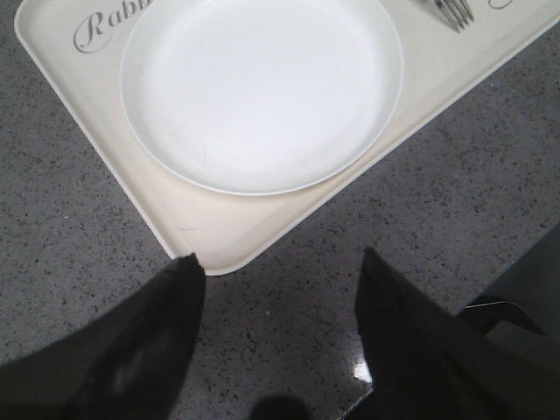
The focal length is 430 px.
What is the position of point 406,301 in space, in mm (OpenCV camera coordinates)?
(27, 23, 91)

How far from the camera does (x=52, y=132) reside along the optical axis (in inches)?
11.83

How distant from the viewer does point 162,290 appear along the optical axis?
94 mm

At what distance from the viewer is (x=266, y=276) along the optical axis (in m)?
0.256

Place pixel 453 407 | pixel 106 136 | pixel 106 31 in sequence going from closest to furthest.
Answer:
pixel 453 407 → pixel 106 136 → pixel 106 31

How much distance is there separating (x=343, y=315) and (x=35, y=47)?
0.290 m

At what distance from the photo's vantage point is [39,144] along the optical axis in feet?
0.977

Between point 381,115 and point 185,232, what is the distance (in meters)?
0.145

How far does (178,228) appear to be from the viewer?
0.268m

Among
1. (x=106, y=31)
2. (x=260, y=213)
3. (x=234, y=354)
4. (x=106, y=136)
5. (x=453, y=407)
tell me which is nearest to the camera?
(x=453, y=407)

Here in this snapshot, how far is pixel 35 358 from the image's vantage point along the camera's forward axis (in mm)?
70

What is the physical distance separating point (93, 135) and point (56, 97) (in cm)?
5.0

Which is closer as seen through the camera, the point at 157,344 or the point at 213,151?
the point at 157,344

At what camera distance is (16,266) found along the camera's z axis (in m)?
0.269

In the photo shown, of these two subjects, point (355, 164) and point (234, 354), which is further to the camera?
point (355, 164)

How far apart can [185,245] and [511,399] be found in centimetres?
22.2

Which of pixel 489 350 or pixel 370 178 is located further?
pixel 370 178

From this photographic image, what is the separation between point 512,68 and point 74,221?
0.306m

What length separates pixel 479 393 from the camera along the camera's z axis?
0.065 meters

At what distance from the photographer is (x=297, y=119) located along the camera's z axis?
0.287 meters

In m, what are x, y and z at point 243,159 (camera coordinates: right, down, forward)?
(-0.024, -0.020, 0.279)

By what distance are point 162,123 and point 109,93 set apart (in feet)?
0.167

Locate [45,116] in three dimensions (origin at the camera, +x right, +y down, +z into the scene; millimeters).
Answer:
(-166, -52, 305)
